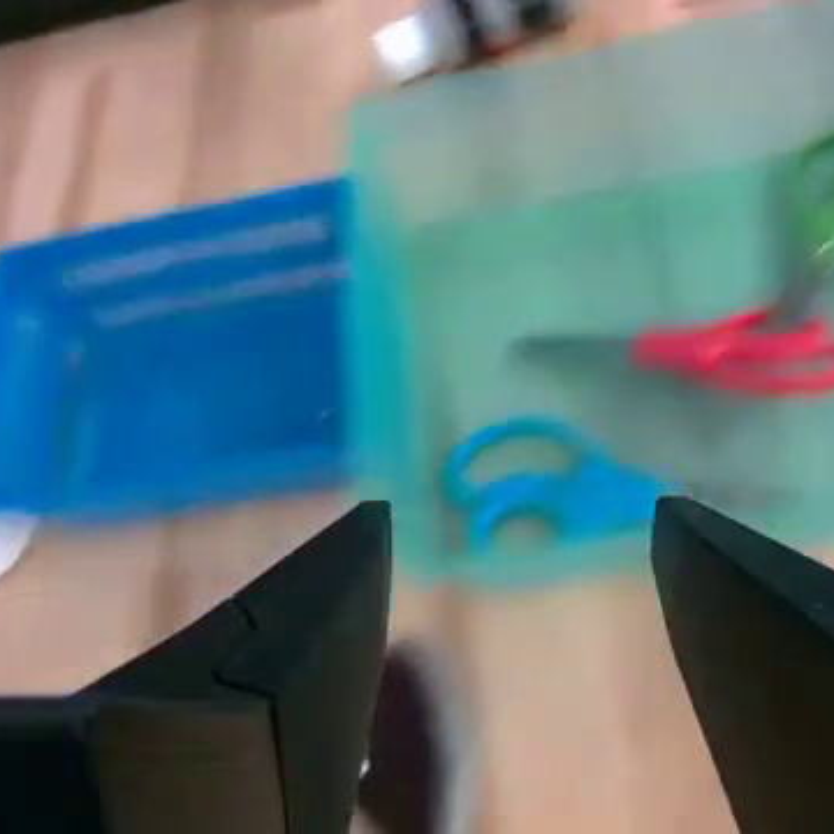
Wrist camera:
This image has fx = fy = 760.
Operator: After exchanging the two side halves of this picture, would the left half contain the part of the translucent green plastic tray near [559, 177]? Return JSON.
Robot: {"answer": "yes"}
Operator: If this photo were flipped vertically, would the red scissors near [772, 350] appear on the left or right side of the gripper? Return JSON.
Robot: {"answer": "right"}
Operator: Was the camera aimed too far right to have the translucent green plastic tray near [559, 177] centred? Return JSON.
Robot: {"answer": "no"}
